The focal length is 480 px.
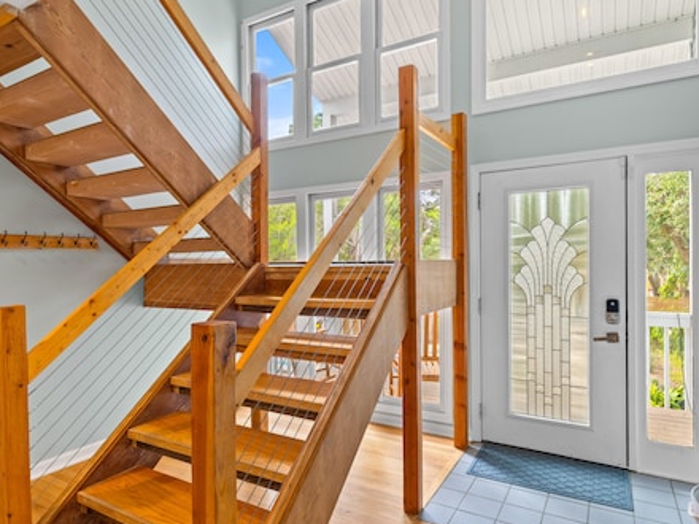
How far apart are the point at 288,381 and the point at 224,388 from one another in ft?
3.80

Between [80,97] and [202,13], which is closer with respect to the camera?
[80,97]

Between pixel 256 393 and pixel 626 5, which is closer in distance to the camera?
pixel 256 393

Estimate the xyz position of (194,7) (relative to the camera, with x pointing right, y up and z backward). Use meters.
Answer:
(-1.40, 2.29, -4.27)

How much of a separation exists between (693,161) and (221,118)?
3632 mm

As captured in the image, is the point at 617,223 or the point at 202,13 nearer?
the point at 617,223

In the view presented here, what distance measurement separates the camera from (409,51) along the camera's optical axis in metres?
4.74

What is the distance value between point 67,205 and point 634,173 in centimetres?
365

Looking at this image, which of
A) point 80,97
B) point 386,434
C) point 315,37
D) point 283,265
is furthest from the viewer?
point 315,37

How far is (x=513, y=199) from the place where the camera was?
3510mm

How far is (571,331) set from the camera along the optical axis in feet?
10.9

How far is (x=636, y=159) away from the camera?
3.13 meters

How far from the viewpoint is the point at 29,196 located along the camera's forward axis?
2.90m

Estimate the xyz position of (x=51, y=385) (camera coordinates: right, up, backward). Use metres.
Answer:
(-1.97, -0.81, -3.00)

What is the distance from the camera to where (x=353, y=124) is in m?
4.15

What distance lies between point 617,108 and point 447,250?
4.68 ft

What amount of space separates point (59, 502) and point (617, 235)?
336 centimetres

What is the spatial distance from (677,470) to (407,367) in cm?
190

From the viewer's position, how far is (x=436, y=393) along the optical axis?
4.01 metres

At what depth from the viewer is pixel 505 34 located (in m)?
3.88

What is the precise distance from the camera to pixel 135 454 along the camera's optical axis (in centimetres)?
210

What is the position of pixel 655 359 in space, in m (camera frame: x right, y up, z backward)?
(1.91, -0.62, -3.13)

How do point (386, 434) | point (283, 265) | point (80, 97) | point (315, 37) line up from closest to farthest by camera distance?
point (80, 97) < point (283, 265) < point (386, 434) < point (315, 37)
